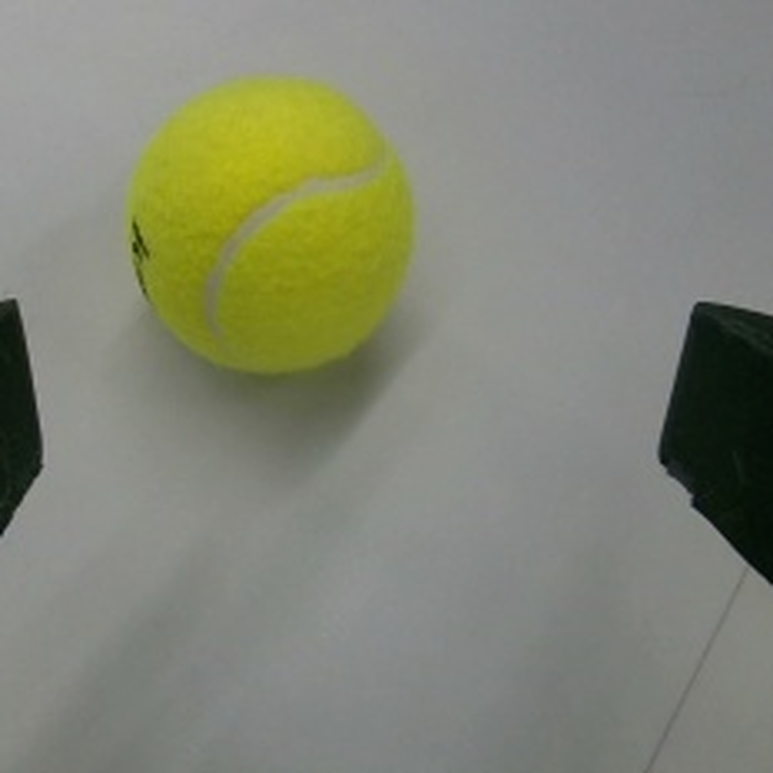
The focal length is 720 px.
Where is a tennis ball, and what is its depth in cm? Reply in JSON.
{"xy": [267, 233], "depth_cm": 13.9}
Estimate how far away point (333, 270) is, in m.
0.143
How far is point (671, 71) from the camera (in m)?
0.266
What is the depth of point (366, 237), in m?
0.144
